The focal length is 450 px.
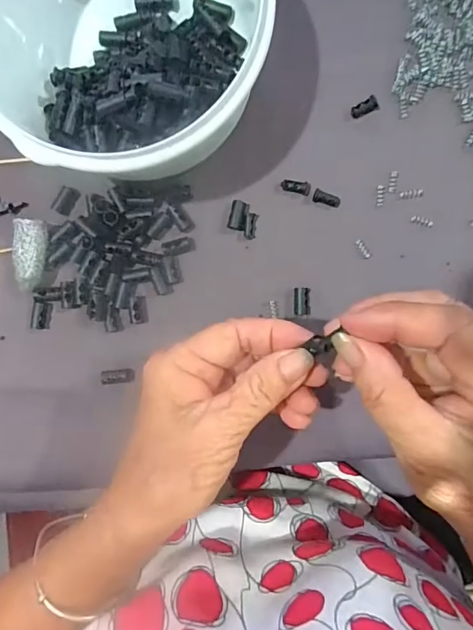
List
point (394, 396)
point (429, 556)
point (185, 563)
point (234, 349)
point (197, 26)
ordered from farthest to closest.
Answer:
point (429, 556), point (197, 26), point (185, 563), point (234, 349), point (394, 396)

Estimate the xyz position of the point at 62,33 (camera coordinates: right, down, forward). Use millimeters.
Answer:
(-115, -187, 295)

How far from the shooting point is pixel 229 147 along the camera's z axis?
293mm

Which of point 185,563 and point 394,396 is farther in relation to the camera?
point 185,563

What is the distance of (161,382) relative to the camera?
0.693 ft

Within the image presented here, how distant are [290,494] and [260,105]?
26.9cm

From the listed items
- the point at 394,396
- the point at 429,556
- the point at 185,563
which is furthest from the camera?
the point at 429,556

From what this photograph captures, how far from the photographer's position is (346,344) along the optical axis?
191 millimetres

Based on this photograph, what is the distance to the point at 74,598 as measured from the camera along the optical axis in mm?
225

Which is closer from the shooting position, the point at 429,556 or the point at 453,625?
the point at 453,625

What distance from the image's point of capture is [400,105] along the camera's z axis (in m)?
0.28

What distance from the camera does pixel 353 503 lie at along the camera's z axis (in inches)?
13.06

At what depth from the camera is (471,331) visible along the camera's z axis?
6.60 inches

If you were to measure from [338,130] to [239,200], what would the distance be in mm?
78

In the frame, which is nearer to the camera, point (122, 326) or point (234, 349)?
point (234, 349)

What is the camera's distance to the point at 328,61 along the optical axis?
0.29m

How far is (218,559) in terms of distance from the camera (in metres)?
0.26

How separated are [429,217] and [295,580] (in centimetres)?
23.3

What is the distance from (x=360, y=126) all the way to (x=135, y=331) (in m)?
0.20

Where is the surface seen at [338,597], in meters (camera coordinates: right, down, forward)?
(0.052, 0.143, 0.226)

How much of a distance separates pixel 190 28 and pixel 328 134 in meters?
0.11

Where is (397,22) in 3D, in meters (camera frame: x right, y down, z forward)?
(0.101, -0.184, 0.281)

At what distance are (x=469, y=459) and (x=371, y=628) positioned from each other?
103mm
